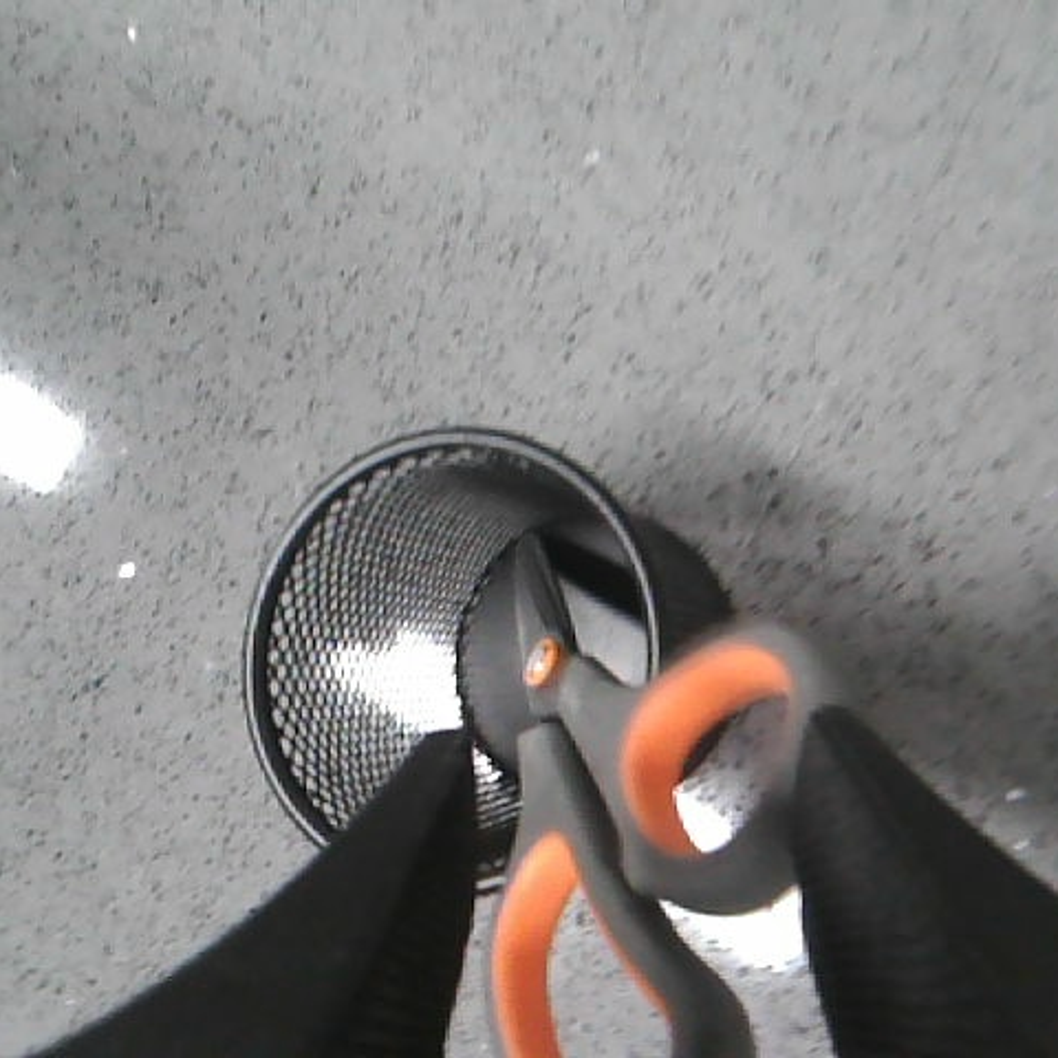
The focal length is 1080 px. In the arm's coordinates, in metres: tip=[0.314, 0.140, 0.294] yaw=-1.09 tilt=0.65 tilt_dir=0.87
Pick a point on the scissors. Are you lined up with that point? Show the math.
Scissors: pixel (609, 748)
Going straight down, the gripper lands at: (827, 771)
Offset right in the picture ≈ -0.016 m
Offset up in the picture ≈ 0.006 m
Picture right, in the arm's axes = (cos(yaw), sin(yaw)) = (cos(-1.09), sin(-1.09)) = (0.462, -0.887)
Picture up, in the arm's axes = (-sin(yaw), cos(yaw)) = (0.887, 0.462)
Move = offset right * picture right + offset up * picture up = -0.016 * (0.462, -0.887) + 0.006 * (0.887, 0.462) = (-0.002, 0.017) m
New position = tip + move = (0.314, 0.140) + (-0.002, 0.017) = (0.312, 0.157) m
Distance to move = sqrt((-0.002)^2 + 0.017^2) = 0.017 m
Lined up (within 0.02 m)? 0.017 < 0.02, so yes
